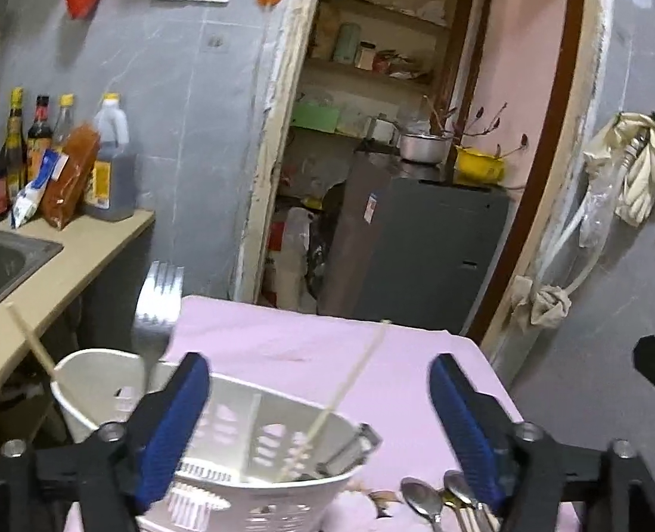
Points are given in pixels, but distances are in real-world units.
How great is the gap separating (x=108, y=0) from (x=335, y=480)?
896 mm

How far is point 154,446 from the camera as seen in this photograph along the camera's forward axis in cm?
6.9

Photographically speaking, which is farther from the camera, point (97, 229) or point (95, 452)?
point (97, 229)

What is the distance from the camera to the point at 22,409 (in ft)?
1.753

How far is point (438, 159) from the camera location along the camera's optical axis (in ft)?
4.573

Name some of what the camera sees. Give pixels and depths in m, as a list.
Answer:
- white slotted basket [230,456]: 0.250 m
- open doorway [415,146]: 1.394 m
- fork [156,319]: 0.207 m
- pink flowered cloth [302,348]: 0.443 m
- spoons [421,497]: 0.284 m
- peeler [356,450]: 0.190 m

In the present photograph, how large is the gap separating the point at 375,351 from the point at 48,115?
0.844m

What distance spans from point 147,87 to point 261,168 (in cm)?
30.5

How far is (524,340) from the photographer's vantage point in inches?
37.41

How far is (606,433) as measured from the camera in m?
0.599

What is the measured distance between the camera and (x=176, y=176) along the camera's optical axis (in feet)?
2.338

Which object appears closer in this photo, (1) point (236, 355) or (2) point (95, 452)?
(2) point (95, 452)

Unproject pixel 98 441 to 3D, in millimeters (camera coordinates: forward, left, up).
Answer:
(63, 51, -40)

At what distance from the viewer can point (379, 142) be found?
6.171ft

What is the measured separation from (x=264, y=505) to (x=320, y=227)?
1715 millimetres

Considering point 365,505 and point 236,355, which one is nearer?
point 365,505

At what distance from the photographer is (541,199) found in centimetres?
84.1

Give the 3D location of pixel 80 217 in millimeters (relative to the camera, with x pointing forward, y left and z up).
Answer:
(626, 507, 100)
